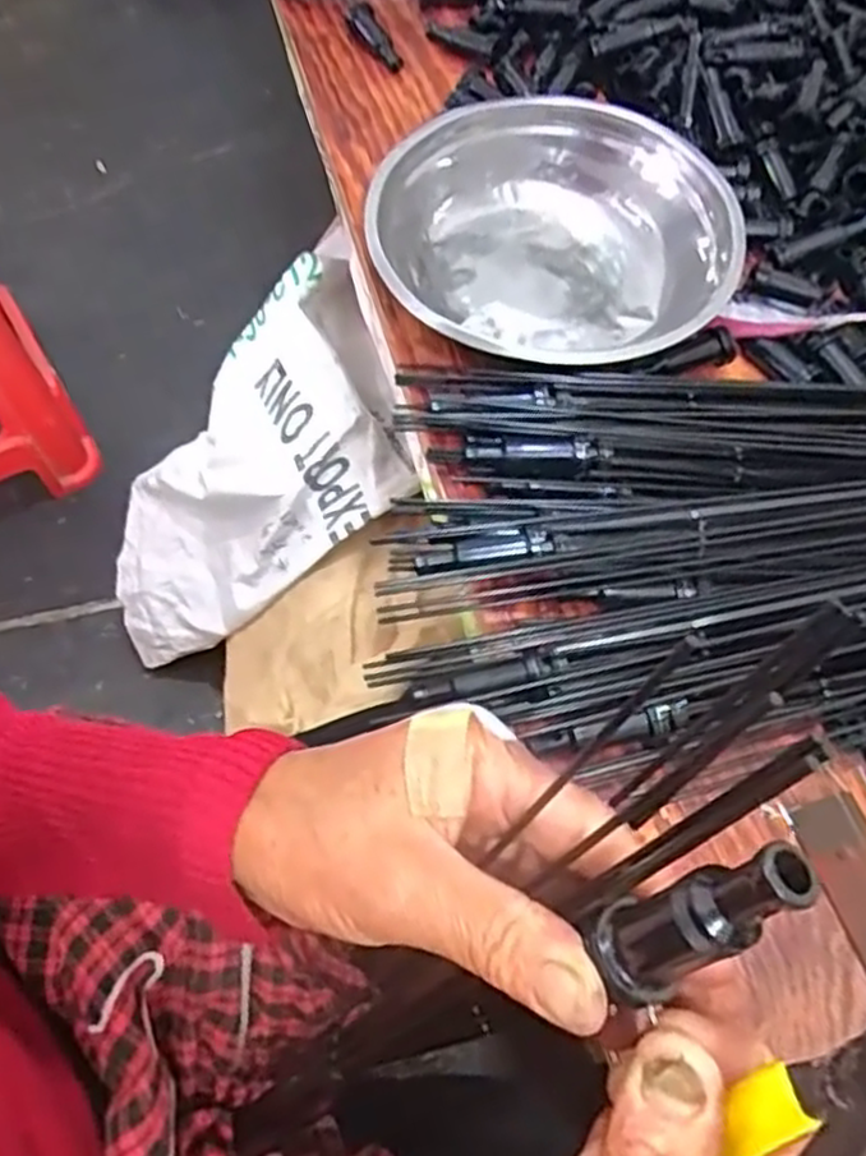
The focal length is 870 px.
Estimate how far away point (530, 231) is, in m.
0.50
